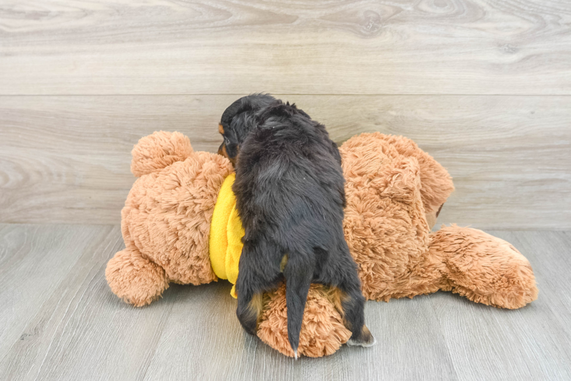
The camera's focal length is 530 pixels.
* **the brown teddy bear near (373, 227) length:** 47.2cm
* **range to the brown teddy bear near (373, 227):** 60.4cm
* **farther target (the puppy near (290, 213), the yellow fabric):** The yellow fabric
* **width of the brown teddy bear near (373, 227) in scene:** 24.8cm
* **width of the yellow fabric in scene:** 3.8cm
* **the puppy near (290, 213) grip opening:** 10.2cm
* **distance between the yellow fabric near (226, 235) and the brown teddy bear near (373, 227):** 16.7cm
